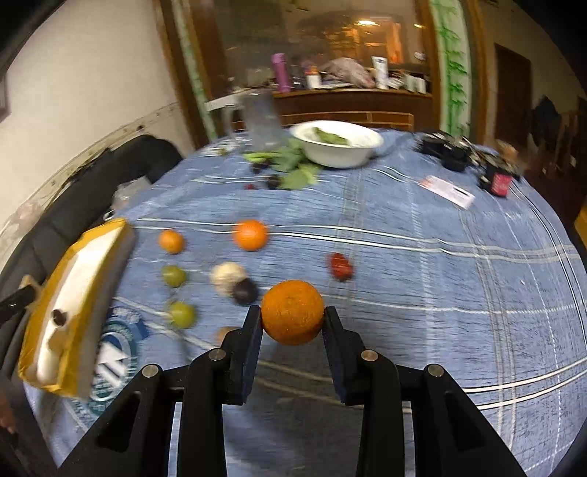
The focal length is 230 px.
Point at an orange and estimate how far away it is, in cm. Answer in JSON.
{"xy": [292, 312], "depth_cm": 10.4}
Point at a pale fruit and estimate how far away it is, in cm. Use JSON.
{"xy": [228, 276], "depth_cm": 19.5}
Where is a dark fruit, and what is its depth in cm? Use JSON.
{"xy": [244, 290], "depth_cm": 18.8}
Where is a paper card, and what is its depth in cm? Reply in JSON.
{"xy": [449, 191], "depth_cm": 26.8}
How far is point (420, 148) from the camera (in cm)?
37.2
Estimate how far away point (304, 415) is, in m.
0.12
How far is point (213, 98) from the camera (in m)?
1.06
